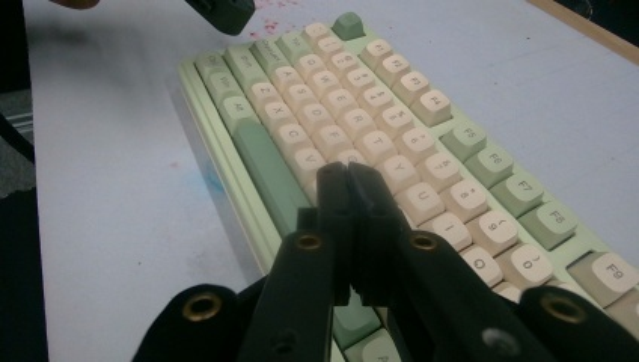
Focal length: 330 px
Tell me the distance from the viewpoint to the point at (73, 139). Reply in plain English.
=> Estimated at 0.191 m.
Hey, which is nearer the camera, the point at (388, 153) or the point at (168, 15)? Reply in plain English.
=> Going with the point at (388, 153).
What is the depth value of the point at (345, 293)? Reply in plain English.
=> It's roughly 0.079 m from the lens.
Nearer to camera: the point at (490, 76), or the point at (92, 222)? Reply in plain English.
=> Closer: the point at (92, 222)
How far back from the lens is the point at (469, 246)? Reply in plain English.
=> Approximately 0.144 m.
